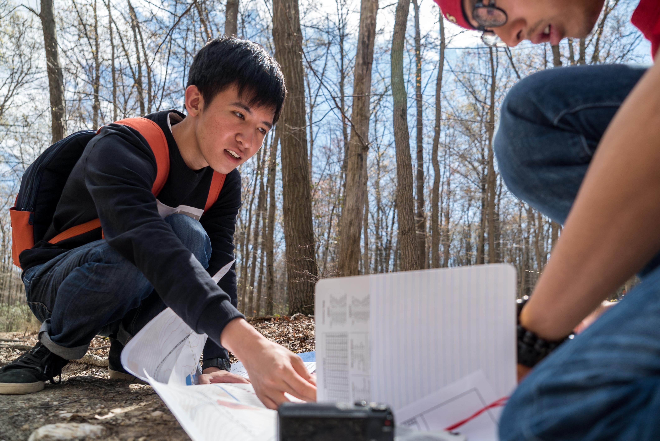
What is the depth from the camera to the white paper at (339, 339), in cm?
71.6
